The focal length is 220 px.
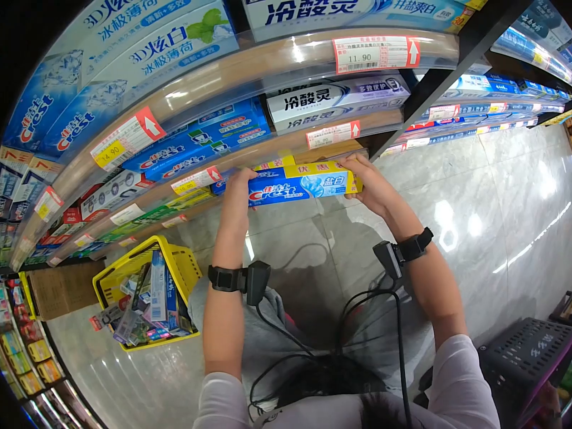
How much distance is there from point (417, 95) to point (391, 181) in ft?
1.387

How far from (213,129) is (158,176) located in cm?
14.1

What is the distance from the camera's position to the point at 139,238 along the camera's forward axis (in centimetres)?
64.3

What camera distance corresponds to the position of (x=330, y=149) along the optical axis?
568mm

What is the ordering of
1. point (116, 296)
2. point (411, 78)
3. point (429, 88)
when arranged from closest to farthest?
point (429, 88), point (411, 78), point (116, 296)

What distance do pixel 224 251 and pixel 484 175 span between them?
97.9 cm

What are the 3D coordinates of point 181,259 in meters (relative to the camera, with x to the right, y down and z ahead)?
(-0.312, 0.132, 0.595)

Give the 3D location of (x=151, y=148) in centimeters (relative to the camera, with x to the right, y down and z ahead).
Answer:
(-18.9, -9.2, 25.6)

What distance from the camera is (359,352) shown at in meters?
0.376

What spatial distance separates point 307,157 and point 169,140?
390mm

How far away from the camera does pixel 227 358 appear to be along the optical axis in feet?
0.919

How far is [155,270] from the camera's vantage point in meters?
0.529

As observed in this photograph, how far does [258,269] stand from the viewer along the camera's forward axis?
1.063 feet

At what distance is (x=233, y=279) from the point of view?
31.5 cm

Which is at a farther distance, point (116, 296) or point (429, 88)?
point (116, 296)

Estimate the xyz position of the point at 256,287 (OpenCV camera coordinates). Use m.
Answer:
(-0.047, 0.112, 0.327)

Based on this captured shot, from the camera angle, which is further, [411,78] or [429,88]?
[411,78]

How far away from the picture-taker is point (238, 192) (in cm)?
32.8

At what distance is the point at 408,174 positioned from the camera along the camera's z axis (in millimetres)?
658

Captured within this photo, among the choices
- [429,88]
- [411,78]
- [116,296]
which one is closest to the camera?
[429,88]

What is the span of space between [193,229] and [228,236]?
0.449 meters

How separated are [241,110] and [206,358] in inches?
14.44
